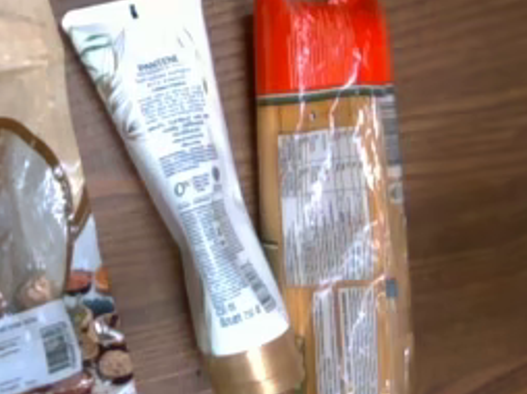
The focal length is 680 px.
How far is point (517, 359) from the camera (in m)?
0.41
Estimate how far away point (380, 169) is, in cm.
35.2
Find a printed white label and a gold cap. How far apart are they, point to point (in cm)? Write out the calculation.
Printed white label: at (28, 353), depth ≈ 32.4 cm
Gold cap: at (254, 374), depth ≈ 31.9 cm
Difference across the image ≈ 10.9 cm
Depth difference = 32.4 − 31.9 = 0.5 cm
Distance = √(difference across the image² + depth difference²) = √(10.9² + 0.5²) = 10.9 cm
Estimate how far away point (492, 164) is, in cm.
41.3
